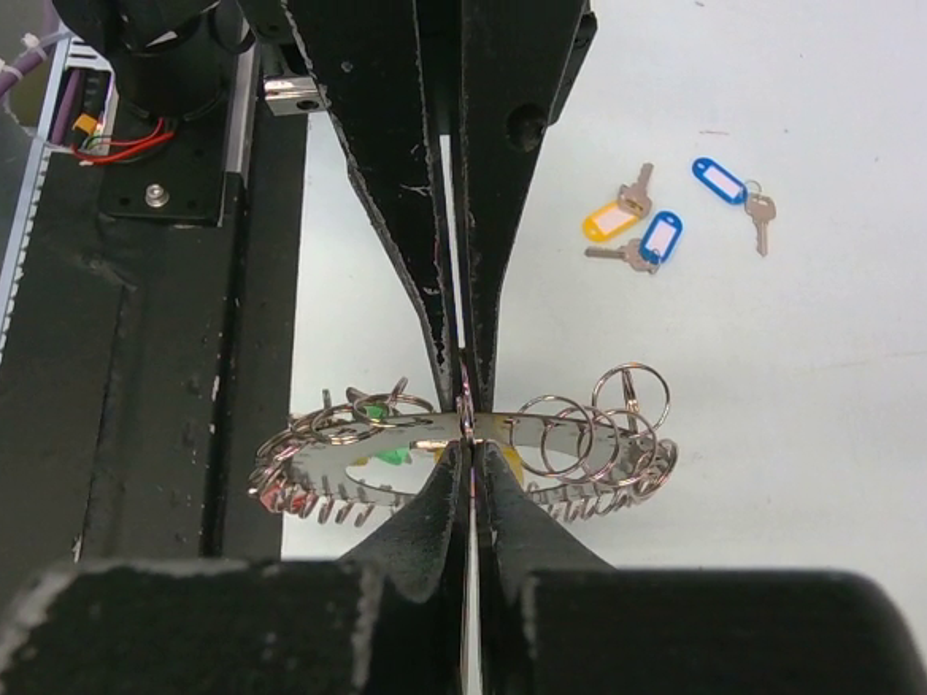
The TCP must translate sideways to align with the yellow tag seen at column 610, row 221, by 9.6 cm right.
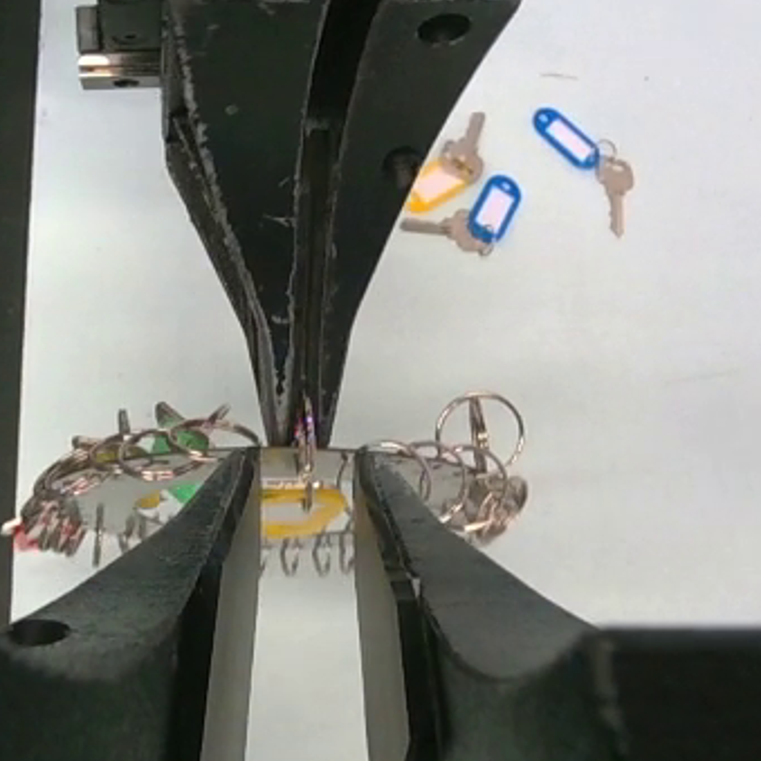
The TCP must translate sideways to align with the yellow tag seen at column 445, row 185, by 7.6 cm right.
